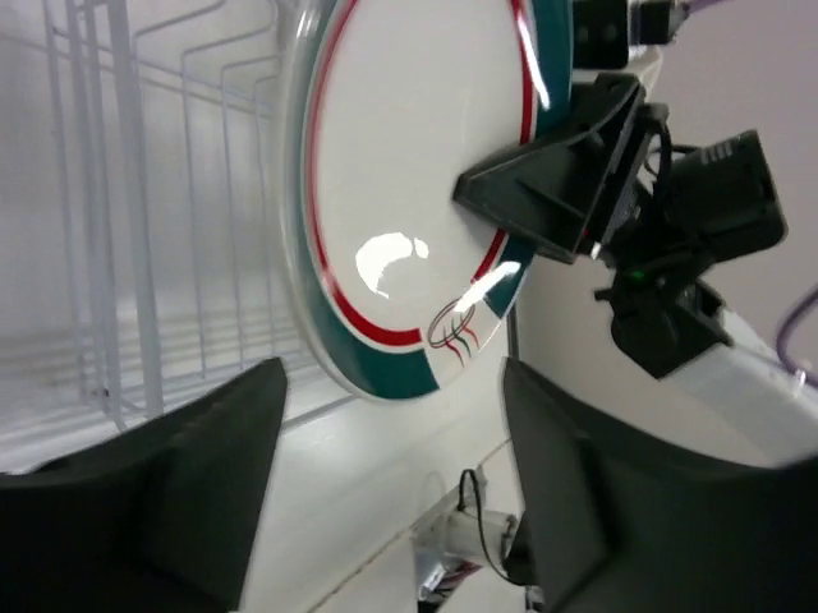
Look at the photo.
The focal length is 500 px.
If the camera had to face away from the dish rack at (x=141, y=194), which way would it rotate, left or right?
right

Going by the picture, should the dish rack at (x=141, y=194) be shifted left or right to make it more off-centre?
left

